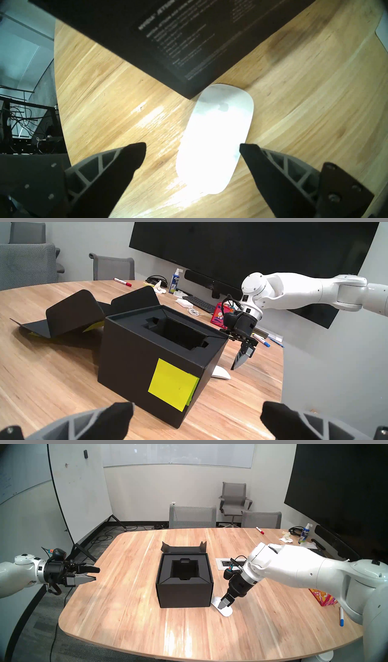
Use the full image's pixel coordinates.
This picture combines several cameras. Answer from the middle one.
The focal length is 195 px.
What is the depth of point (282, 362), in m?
0.967
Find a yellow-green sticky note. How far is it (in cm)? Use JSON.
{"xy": [173, 387], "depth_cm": 34.8}
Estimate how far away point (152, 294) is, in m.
0.543
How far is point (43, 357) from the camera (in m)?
0.415
